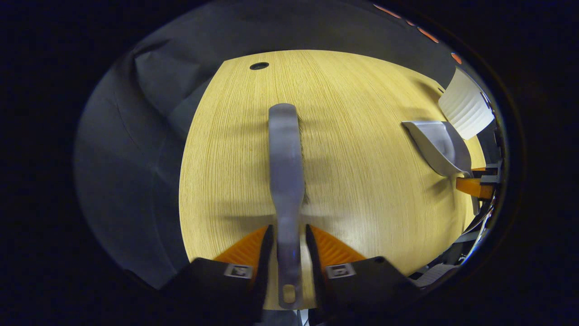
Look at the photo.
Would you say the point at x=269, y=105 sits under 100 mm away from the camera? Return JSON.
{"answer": false}

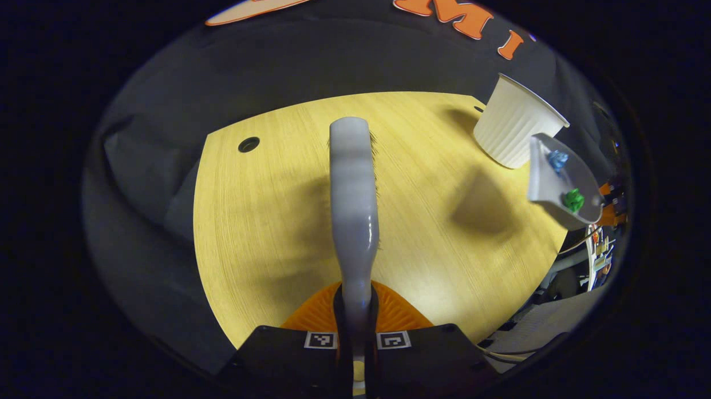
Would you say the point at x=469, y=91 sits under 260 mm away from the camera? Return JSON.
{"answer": false}

